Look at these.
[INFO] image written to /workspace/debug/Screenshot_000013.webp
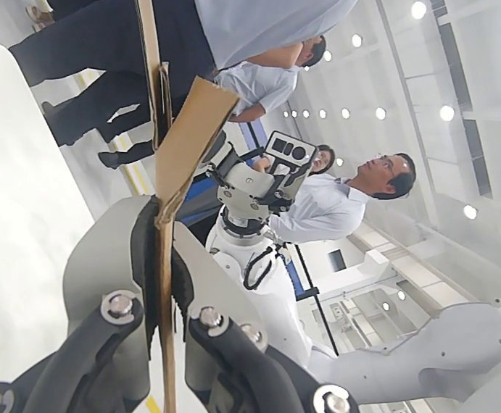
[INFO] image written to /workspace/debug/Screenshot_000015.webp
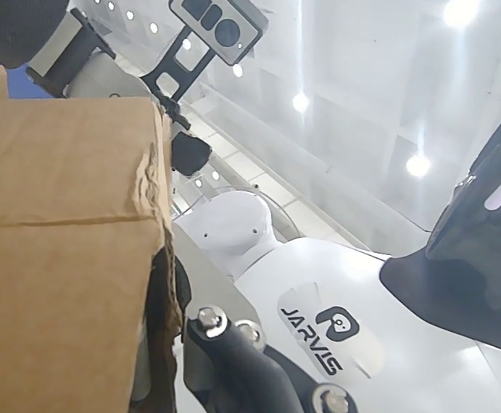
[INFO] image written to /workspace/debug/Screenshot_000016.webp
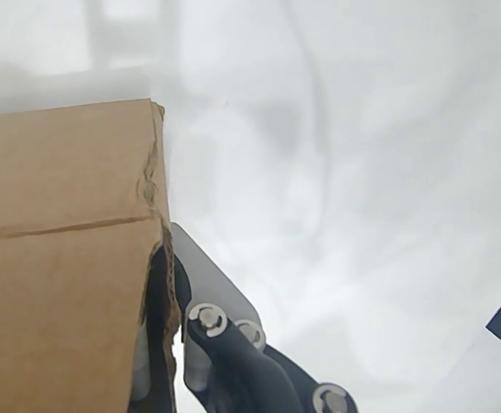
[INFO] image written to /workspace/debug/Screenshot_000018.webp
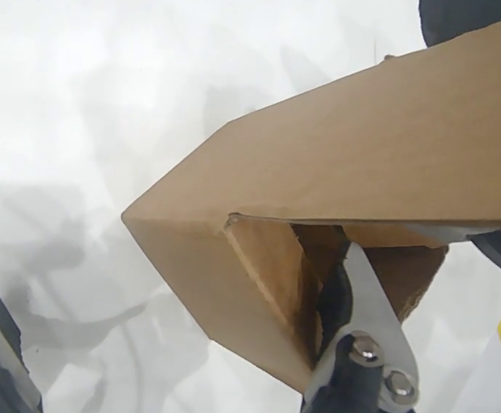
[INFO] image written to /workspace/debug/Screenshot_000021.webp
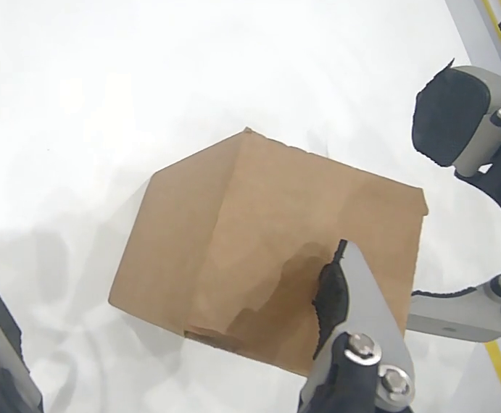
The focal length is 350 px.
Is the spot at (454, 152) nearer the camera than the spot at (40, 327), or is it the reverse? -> spot at (40, 327)
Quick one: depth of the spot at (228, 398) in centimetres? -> 21.1
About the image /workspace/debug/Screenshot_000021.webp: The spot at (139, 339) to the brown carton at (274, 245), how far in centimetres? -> 10.1
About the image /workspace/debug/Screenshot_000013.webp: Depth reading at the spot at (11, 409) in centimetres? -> 5.6
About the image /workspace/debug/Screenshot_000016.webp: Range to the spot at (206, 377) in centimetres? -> 8.2
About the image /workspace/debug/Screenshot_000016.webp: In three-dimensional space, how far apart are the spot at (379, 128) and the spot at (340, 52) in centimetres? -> 4.1
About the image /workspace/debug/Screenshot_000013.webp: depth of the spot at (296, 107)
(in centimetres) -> 662.5
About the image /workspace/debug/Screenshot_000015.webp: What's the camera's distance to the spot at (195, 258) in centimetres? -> 10.9
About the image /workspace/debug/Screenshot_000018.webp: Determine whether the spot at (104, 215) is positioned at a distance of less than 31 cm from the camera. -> yes
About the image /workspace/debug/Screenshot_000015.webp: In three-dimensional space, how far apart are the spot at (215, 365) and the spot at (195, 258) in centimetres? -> 3.6
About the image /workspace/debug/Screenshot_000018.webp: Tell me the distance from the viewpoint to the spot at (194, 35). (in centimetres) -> 17.1
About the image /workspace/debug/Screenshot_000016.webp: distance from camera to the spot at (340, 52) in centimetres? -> 14.8
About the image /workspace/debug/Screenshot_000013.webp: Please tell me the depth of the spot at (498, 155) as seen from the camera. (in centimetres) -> 431.0
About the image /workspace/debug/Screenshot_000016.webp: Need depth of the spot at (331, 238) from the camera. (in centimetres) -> 20.2
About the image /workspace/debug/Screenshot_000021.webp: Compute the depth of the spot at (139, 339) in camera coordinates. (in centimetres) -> 17.8
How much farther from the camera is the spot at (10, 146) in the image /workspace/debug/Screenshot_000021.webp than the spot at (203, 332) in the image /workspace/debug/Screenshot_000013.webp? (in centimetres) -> 6.5
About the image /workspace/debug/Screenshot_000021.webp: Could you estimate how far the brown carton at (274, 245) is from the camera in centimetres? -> 13.2
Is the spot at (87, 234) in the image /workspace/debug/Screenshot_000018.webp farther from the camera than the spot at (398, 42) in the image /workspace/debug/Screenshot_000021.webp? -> no
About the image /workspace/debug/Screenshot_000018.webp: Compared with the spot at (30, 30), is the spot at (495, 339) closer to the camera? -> no
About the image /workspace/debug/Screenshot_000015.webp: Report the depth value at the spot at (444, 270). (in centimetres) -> 41.7
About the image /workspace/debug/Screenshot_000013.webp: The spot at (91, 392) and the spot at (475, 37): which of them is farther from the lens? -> spot at (475, 37)
